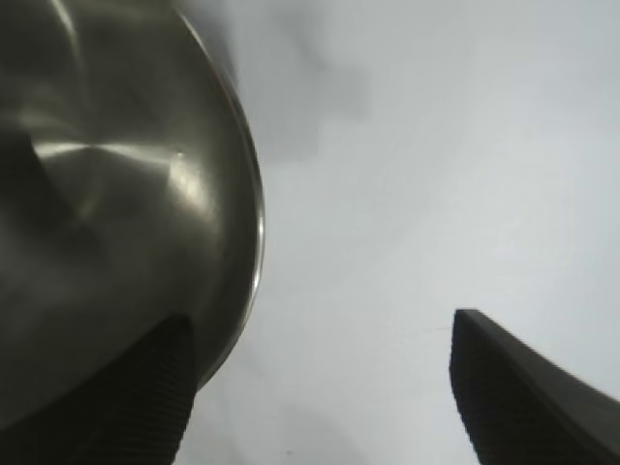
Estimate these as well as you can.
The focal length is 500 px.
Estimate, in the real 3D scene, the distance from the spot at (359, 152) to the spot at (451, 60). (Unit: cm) about 5.9 centimetres
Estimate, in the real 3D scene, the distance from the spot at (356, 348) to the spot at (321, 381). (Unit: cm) about 2.9 centimetres
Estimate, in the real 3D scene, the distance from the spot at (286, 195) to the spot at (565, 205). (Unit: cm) about 13.7 centimetres
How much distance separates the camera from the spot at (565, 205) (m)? about 0.243 metres
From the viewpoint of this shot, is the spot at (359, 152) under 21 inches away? yep
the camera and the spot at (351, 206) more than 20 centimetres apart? yep
